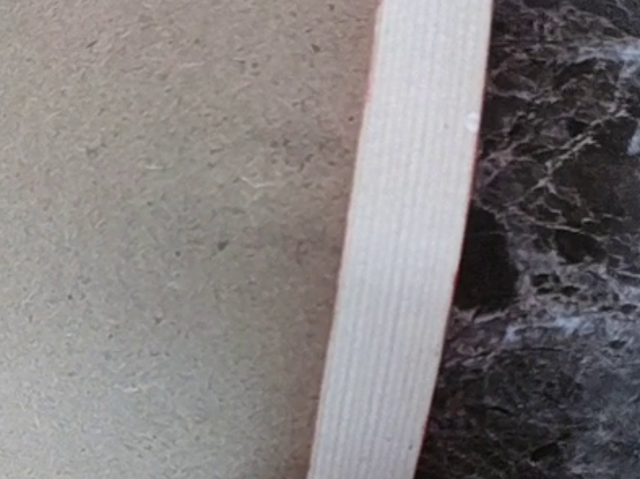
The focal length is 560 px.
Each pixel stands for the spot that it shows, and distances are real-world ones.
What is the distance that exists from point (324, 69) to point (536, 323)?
0.05 meters

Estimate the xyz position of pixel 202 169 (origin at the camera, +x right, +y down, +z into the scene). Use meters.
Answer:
(-0.019, -0.011, 0.087)

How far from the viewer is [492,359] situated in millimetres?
90

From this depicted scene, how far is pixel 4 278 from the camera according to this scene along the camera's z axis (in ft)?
0.31

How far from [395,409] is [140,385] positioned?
0.147ft

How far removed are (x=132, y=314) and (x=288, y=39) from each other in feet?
0.17

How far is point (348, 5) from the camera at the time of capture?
82 millimetres

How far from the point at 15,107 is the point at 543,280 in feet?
0.32

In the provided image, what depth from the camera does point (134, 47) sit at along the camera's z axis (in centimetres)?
8.7

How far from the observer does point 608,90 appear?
0.09m

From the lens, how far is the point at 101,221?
0.09 m

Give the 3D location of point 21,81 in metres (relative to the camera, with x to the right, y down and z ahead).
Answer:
(-0.055, -0.030, 0.091)

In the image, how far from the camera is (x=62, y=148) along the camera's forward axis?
9.0 centimetres

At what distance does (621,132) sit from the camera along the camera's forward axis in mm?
85

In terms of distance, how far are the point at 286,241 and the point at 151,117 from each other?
0.03 meters

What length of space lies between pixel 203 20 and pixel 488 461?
0.09 meters

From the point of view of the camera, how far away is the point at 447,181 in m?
0.07

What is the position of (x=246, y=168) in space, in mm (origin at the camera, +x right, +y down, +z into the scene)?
(-11, -11, 86)
